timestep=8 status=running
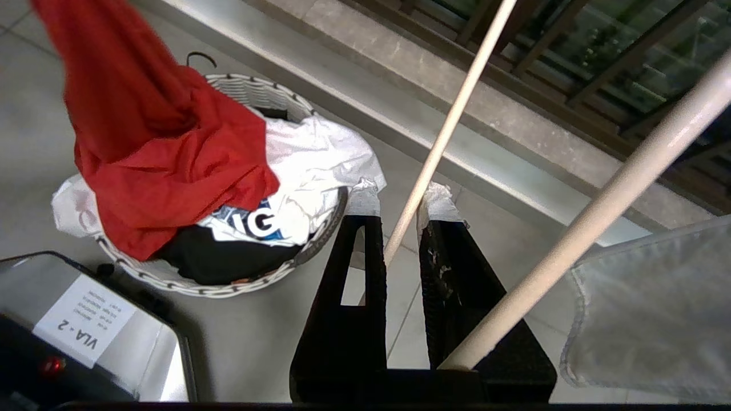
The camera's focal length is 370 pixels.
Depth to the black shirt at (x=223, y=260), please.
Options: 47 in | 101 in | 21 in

21 in

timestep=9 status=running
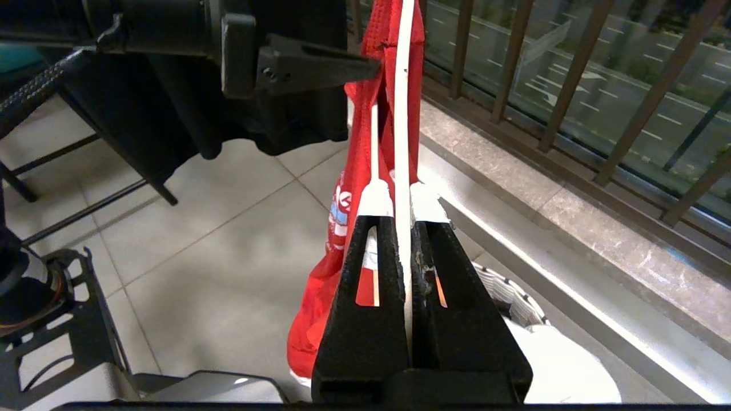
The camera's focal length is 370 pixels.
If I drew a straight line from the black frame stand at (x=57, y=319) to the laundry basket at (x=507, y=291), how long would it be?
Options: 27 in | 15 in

27 in

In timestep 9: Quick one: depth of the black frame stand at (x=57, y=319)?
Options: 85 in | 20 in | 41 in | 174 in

20 in

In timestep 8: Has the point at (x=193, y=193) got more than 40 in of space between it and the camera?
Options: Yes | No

No

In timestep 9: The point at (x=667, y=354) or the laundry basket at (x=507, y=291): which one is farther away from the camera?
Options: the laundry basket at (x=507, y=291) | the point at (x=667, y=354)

the point at (x=667, y=354)

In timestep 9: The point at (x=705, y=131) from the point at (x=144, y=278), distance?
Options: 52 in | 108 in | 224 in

52 in

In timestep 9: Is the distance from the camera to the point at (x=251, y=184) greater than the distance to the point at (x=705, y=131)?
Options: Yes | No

Yes

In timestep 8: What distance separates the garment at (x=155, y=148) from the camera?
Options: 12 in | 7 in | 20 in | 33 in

20 in

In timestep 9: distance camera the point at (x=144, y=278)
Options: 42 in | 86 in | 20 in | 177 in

42 in

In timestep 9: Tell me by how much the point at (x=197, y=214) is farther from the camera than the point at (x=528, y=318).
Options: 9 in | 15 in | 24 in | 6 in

24 in

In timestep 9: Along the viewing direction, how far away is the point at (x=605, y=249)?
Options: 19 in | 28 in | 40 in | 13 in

28 in

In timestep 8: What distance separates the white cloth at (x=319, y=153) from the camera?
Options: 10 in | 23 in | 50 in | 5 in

23 in

